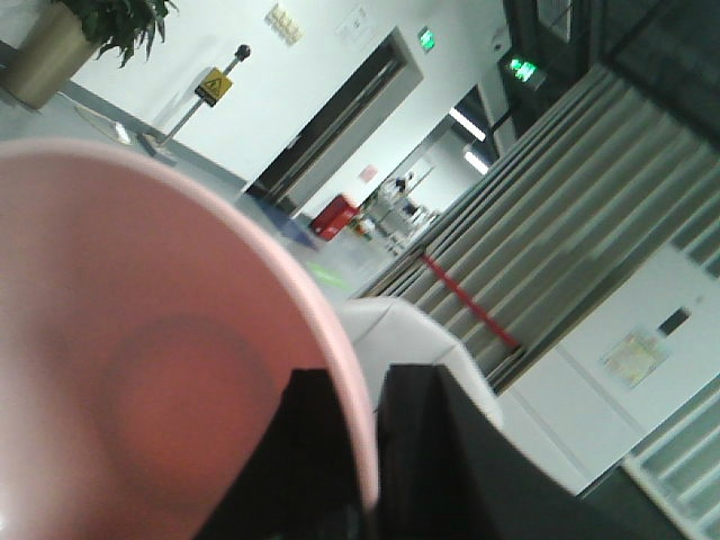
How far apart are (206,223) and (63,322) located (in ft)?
0.173

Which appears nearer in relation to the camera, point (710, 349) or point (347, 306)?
point (347, 306)

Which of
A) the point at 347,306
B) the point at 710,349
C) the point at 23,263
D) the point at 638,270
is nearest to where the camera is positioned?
the point at 23,263

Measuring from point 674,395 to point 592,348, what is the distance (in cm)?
38.2

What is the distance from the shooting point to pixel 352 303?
1142mm

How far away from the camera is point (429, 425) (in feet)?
0.296

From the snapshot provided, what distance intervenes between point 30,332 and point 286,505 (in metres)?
0.104

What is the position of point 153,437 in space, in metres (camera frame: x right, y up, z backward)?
(-0.057, -0.050, -0.156)

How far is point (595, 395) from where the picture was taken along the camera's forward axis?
259.2 centimetres

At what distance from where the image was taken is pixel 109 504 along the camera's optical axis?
153mm

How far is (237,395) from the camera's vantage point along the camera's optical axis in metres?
0.151

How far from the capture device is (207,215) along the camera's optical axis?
0.386ft

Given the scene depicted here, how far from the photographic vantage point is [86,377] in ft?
0.494

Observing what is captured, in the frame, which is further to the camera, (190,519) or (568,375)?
(568,375)

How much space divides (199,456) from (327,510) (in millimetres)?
92

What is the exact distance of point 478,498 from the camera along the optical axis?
7.2 centimetres

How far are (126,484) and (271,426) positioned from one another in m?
0.087

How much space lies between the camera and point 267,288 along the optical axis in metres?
0.134

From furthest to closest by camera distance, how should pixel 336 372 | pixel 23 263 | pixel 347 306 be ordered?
pixel 347 306 > pixel 23 263 > pixel 336 372

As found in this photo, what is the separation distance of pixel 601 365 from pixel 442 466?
9.254 feet

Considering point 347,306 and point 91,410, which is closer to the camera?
point 91,410

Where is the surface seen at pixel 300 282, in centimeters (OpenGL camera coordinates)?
(-1.0, -0.5, -9.8)

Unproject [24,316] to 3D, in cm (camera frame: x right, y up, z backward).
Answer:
(-8.4, -1.5, -14.2)
